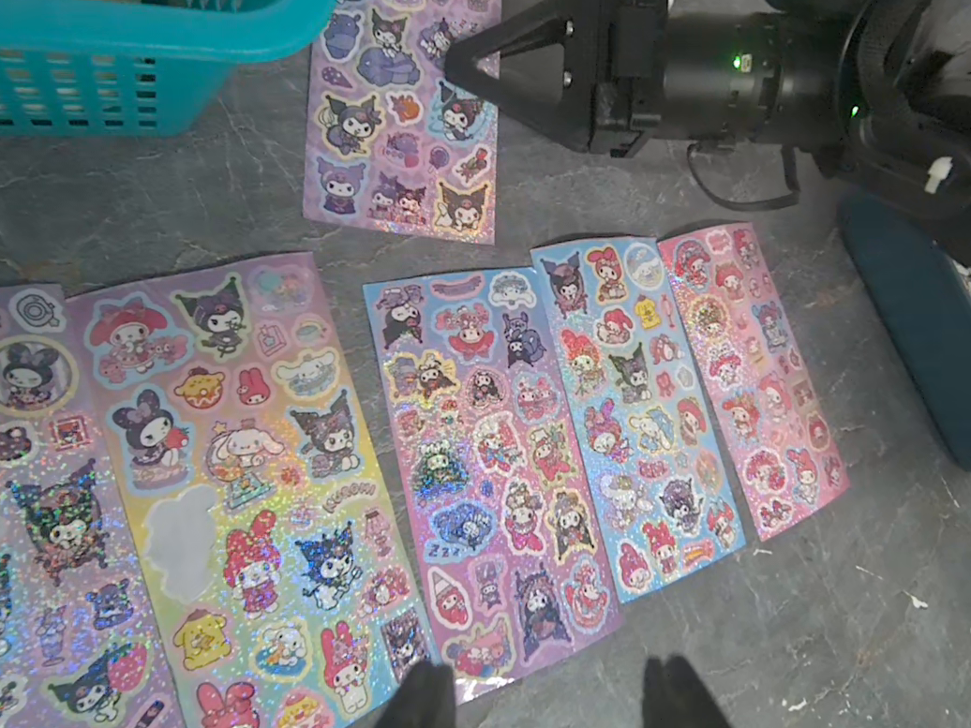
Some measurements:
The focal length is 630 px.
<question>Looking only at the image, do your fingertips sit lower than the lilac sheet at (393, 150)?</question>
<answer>yes</answer>
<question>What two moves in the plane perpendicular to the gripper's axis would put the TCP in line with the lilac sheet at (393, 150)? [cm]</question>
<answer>7.3 to the left; 2.3 up</answer>
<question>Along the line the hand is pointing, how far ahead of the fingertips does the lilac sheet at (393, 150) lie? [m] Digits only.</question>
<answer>0.245</answer>
